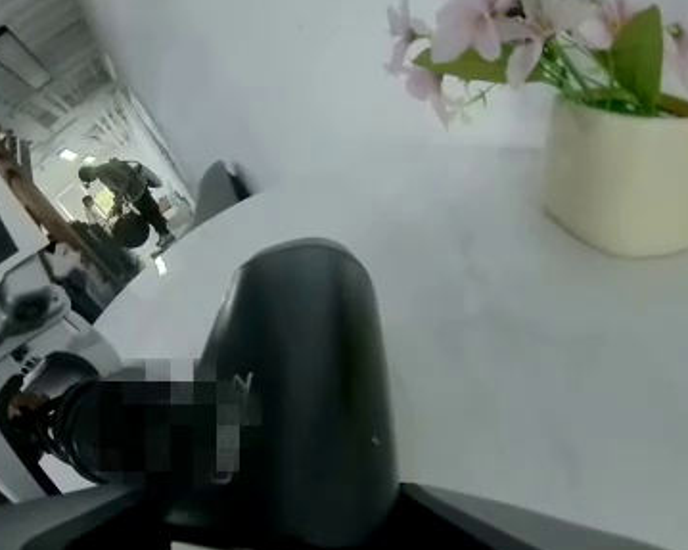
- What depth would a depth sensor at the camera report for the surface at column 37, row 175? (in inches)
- 109.7 in
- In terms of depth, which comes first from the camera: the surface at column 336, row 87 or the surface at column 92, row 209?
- The surface at column 336, row 87
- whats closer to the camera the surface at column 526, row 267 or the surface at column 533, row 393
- The surface at column 533, row 393
